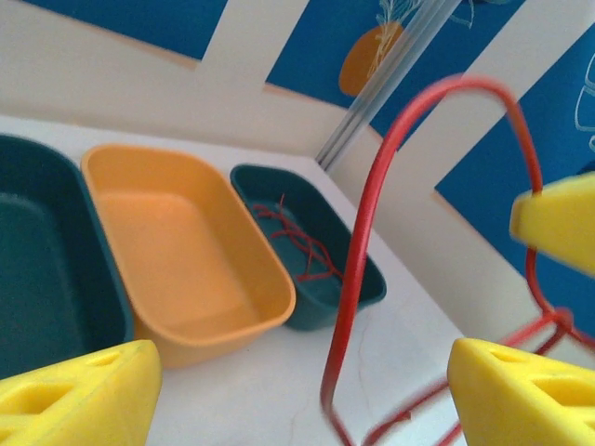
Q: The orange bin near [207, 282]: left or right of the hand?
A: The answer is left.
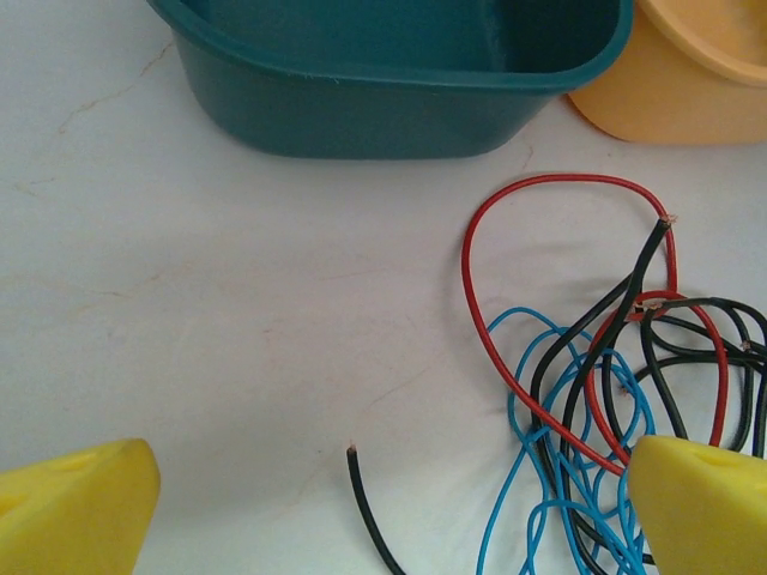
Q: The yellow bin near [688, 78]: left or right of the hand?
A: The answer is right.
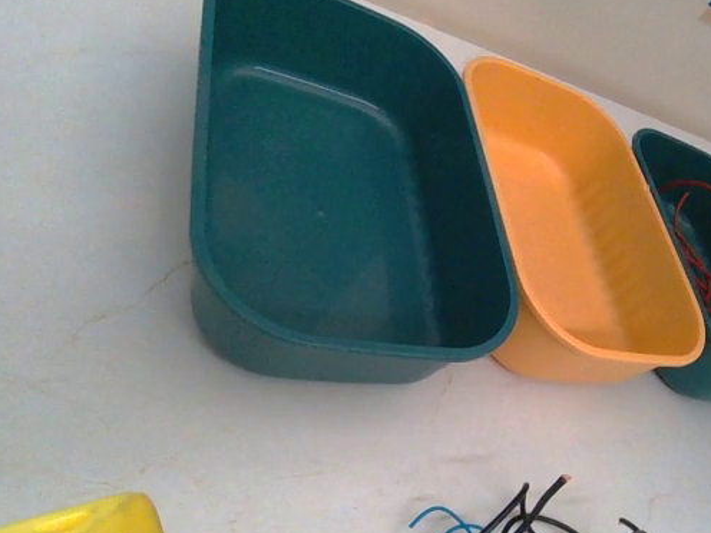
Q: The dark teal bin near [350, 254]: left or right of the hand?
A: The answer is left.
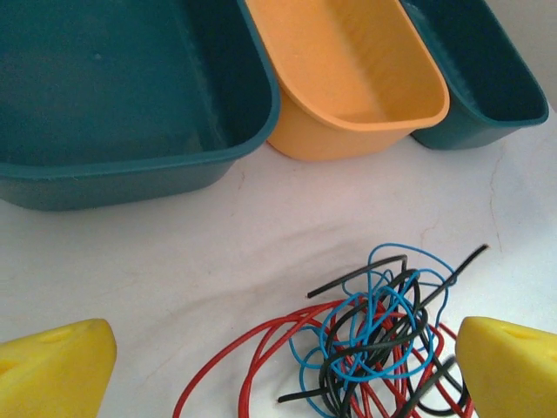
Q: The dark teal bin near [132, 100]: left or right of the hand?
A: The answer is left.
